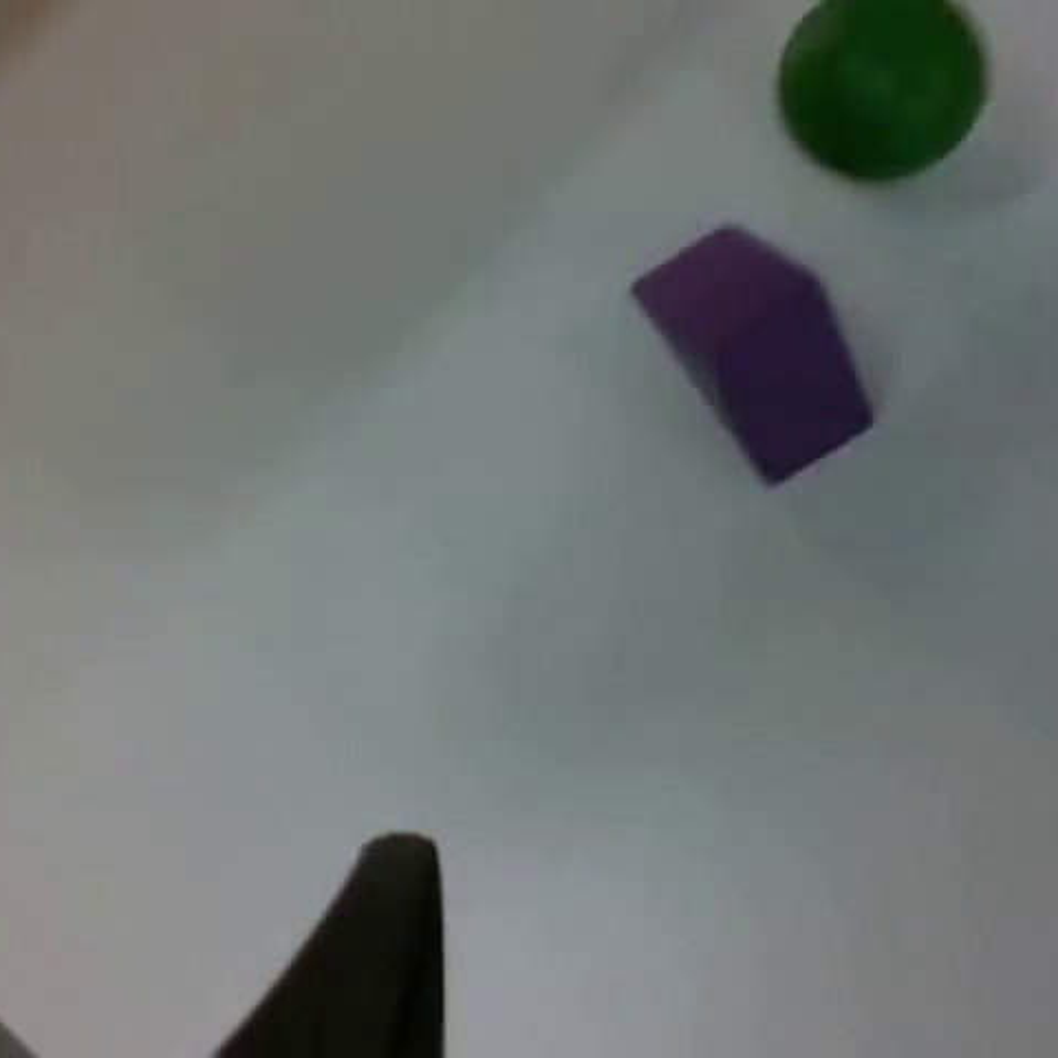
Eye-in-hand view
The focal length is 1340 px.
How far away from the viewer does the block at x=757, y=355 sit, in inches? The depth is 11.3 inches.
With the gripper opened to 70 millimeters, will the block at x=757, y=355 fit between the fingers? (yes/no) yes
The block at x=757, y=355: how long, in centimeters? That's around 5.8 centimeters.
